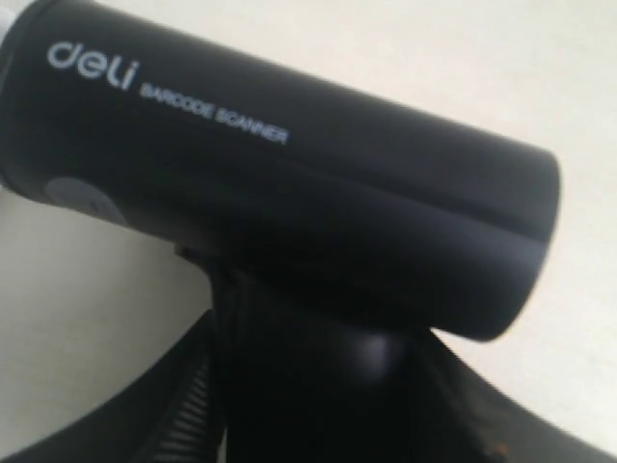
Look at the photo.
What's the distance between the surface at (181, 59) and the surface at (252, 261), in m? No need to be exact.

approx. 0.04 m

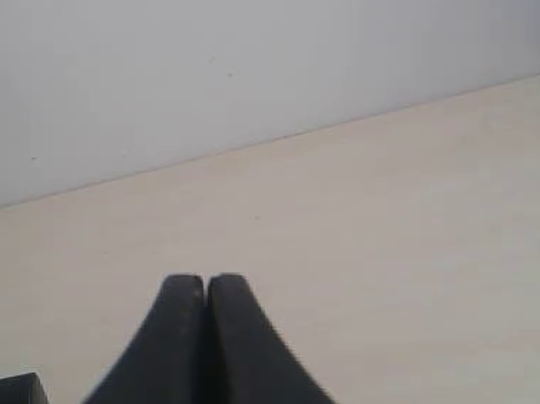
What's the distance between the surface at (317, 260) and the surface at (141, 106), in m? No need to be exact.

approx. 0.23 m

